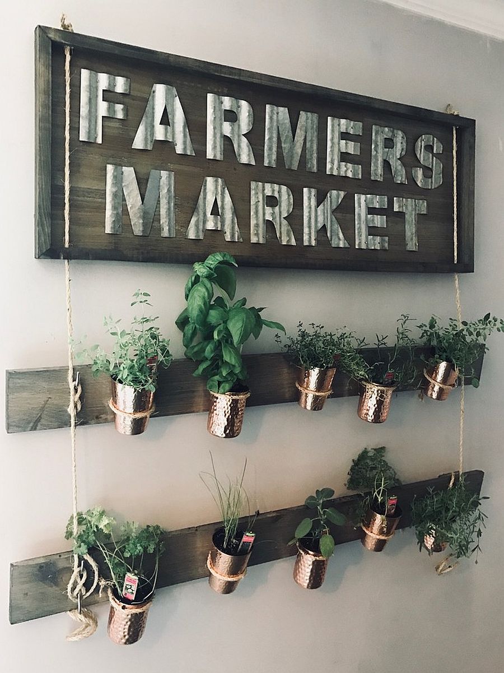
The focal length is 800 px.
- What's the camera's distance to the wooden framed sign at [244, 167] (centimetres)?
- Roughly 162.4 centimetres.
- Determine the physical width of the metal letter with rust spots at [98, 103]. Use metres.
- Roughly 0.086 metres.
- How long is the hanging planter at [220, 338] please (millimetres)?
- Roughly 348 millimetres.
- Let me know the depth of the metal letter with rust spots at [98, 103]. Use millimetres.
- Roughly 1480 millimetres.
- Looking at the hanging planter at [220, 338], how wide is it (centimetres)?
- Roughly 19.5 centimetres.
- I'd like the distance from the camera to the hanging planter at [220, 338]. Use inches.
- Roughly 59.0 inches.
